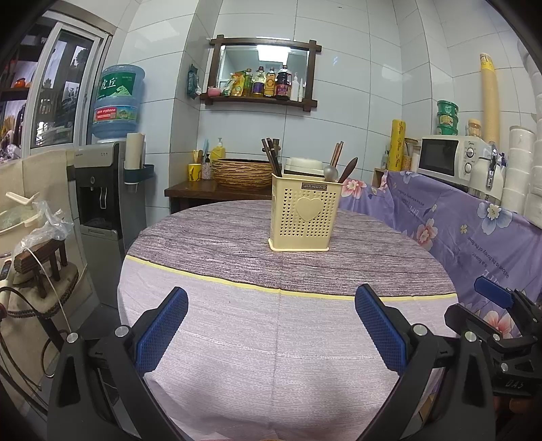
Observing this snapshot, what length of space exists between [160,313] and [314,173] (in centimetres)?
90.5

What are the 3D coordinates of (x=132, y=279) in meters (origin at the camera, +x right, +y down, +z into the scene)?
(-0.230, 0.086, 0.282)

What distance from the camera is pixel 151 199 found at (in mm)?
1023

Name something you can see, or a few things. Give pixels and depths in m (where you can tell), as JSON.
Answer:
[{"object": "microwave", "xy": [447, 159]}, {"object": "woven basket", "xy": [242, 172], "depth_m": 0.958}, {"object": "purple floral cloth", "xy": [474, 234]}, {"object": "metal spoon", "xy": [330, 172], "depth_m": 0.434}, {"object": "water dispenser", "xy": [102, 190]}, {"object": "cream perforated utensil holder", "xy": [303, 214], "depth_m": 0.416}]

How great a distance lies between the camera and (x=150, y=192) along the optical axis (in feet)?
3.308

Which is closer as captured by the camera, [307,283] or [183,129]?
[307,283]

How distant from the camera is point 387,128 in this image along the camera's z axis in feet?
4.106

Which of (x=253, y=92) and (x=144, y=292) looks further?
(x=253, y=92)

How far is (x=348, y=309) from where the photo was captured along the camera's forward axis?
276 mm

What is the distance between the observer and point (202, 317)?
24.1 cm

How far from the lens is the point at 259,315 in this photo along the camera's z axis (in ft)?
0.847

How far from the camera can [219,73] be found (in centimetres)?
112.9

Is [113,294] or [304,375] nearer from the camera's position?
[304,375]

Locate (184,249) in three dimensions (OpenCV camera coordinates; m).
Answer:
(-0.178, 0.044, 0.400)

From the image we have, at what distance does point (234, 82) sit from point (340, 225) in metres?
1.129

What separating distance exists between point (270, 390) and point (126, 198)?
3.324ft

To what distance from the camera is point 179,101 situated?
89.7 cm

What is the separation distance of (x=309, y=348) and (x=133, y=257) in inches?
13.93
